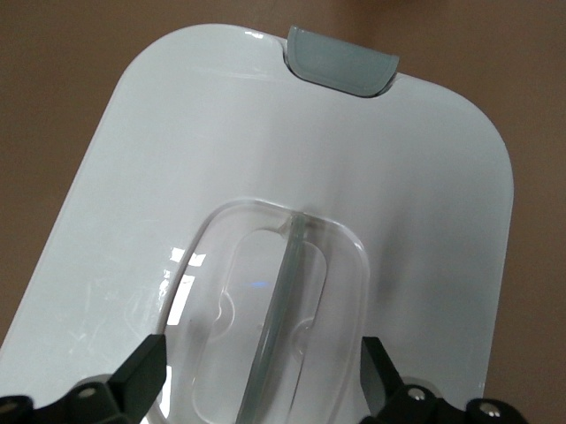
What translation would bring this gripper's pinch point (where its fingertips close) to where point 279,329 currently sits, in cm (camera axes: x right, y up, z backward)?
(0.6, -0.3, -3.3)

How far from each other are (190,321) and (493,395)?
245 millimetres

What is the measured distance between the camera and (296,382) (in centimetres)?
19.4

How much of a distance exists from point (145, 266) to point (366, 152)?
0.15 meters

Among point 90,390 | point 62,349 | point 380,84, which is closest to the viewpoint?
point 90,390

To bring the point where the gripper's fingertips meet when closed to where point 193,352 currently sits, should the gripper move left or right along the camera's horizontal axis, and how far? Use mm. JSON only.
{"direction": "left", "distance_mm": 42}

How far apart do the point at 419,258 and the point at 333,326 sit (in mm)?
66

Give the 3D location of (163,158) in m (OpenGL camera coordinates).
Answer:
(-0.075, 0.035, -0.210)

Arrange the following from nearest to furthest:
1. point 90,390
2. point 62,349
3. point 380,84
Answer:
point 90,390 < point 62,349 < point 380,84

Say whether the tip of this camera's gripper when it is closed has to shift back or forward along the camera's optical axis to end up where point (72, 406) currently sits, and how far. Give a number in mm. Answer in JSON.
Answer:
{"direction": "back", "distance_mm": 66}

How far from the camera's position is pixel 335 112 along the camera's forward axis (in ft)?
0.72

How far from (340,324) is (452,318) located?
0.07 metres

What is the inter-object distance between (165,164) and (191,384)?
0.13 metres

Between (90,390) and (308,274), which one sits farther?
(308,274)

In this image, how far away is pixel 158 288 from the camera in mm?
198

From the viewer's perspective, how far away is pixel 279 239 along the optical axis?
20.5cm

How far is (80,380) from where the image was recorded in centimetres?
18.2

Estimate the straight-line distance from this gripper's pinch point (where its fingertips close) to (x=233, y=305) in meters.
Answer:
0.04

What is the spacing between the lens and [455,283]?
207 mm

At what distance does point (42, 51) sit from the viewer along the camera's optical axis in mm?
349

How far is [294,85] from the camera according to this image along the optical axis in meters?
0.22

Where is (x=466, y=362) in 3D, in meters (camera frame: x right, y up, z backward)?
(0.106, -0.086, -0.199)

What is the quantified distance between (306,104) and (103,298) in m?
0.17

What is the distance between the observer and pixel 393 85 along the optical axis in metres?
0.23

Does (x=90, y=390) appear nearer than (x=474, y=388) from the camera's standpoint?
Yes

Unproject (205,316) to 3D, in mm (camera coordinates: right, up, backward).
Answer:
(-46, -58, -197)
